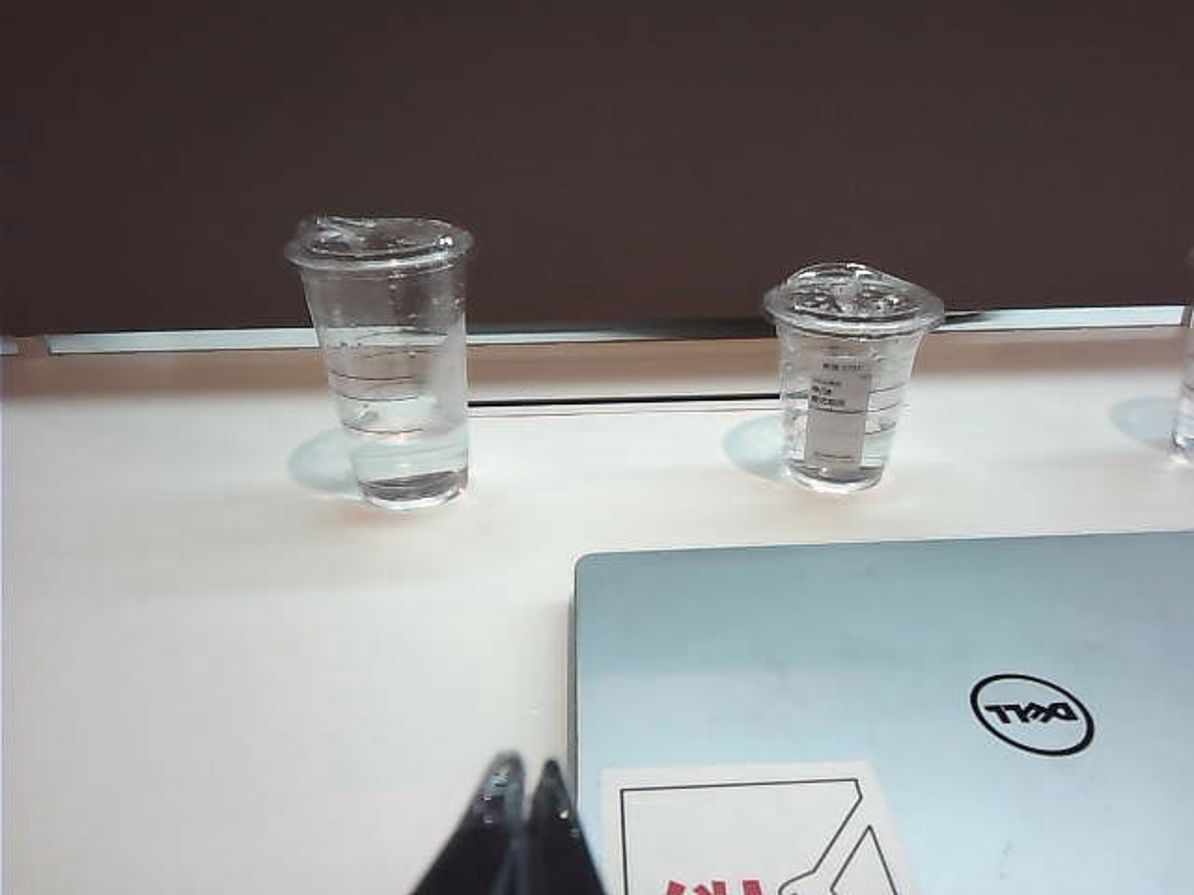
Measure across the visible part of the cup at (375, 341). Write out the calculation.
Real size ≈ 15.7 cm
Edges: (373, 502), (378, 218)
Apparent size = √((378 − 373)² + (502 − 218)²) = 284 px
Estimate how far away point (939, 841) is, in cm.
25.7
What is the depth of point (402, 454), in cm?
46.6
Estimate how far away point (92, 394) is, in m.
0.652
